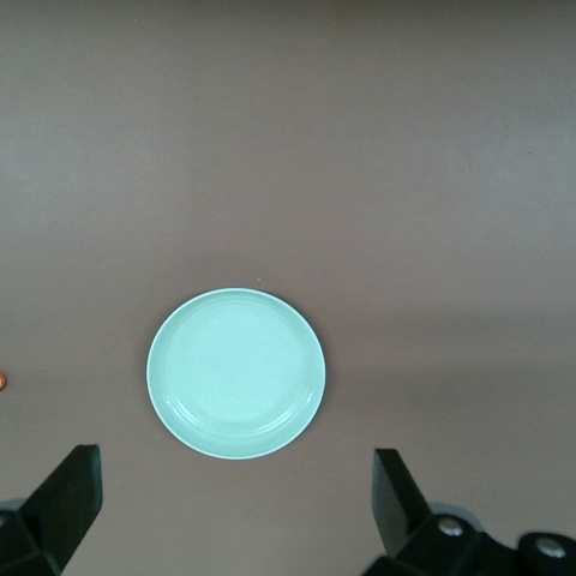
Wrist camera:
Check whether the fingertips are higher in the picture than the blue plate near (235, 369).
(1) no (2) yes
1
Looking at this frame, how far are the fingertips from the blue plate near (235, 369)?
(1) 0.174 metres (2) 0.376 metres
2
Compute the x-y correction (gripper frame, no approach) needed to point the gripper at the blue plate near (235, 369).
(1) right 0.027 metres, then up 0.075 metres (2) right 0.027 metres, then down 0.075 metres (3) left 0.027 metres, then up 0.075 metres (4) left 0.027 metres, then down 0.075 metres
4
